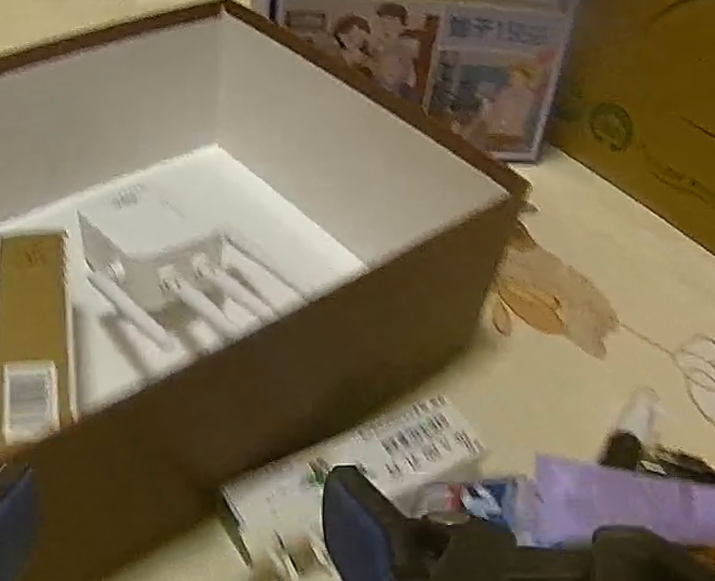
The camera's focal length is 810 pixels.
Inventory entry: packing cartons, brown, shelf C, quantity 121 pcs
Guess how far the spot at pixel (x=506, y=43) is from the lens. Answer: roughly 55 cm
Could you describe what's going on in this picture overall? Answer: A large brown open box with a white interior sits on a pale surface, holding a white pronged object and a narrow gold package. Around it are a white printed carton, a purple item, some brown leaf-like pieces and a picture-covered item at the back. Dark parts of what looks like a gripper show along the bottom edge.
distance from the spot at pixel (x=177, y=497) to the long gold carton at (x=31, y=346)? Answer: roughly 9 cm
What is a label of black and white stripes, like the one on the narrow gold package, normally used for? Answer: It is a barcode, normally scanned to identify a product.
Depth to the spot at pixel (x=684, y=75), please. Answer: roughly 54 cm
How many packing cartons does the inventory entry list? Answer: The entry lists 121 pcs.
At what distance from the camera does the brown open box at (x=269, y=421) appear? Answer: roughly 34 cm
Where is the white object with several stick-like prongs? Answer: It is inside the large open box with the white interior.
